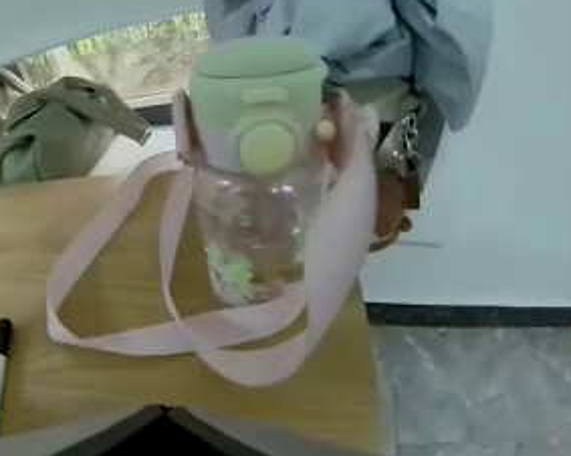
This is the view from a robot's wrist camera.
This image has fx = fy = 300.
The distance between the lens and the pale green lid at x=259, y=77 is 13 cm.
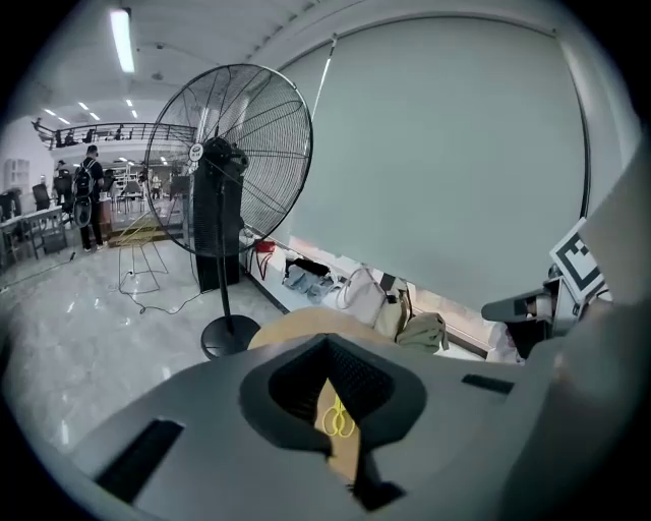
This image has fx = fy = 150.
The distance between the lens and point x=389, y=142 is 68 cm.
